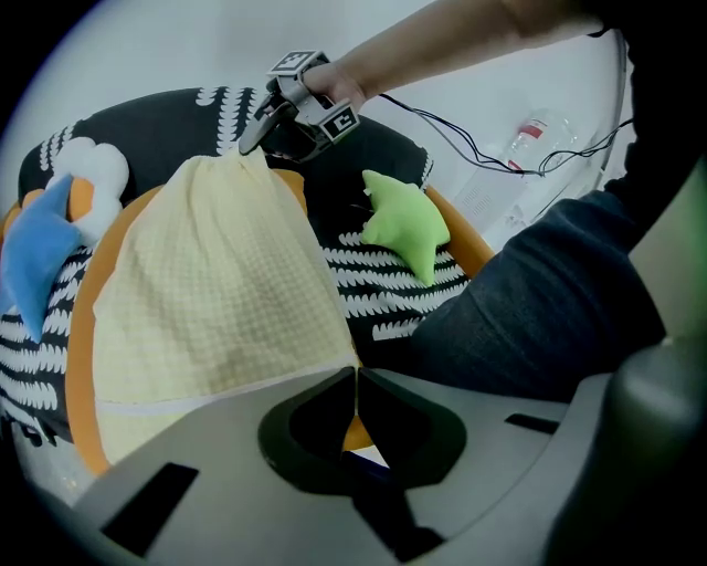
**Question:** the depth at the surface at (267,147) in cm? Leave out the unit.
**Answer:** 32.5

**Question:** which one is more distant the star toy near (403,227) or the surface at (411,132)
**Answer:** surface at (411,132)

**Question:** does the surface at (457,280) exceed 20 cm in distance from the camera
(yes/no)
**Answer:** Yes

